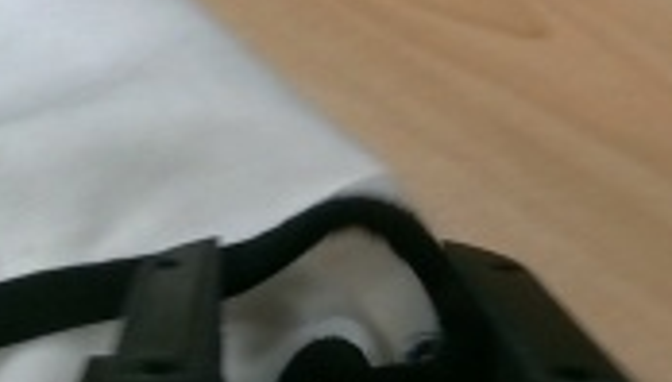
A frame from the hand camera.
The scene depth at the surface at (527, 32) is 152 mm.
The scene depth at the surface at (476, 314) is 84 mm.
The scene depth at the surface at (345, 160) is 121 mm.
